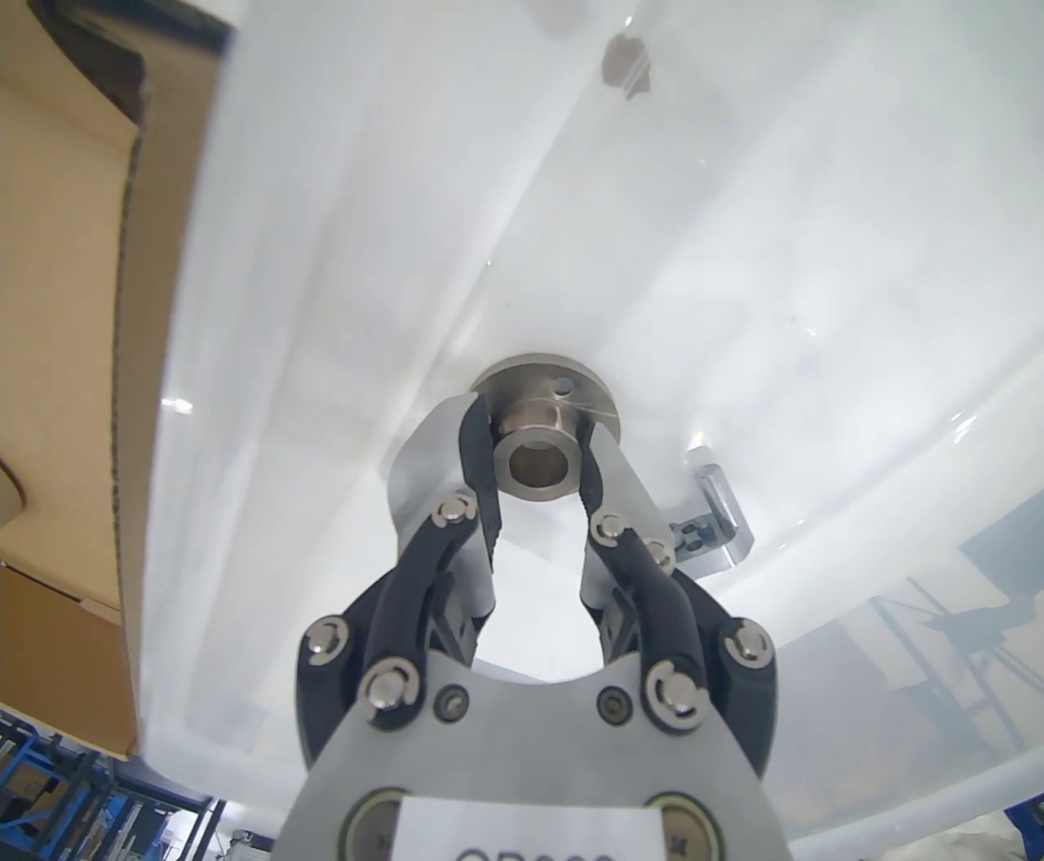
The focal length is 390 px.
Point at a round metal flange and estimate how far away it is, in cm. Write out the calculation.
Location: (538, 395)
Edge pixels: (532, 354), (569, 492)
Size in the image = √((569 − 532)² + (492 − 354)²) = 143 px
True size ≈ 4.7 cm
Depth = focal length × true size ÷ size in the image = 390 × 4.7 ÷ 143 = 12.8 cm
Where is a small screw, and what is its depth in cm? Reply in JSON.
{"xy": [614, 704], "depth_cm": 6.4}
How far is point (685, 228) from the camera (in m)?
0.11
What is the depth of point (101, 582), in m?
0.21
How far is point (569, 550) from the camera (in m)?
0.18
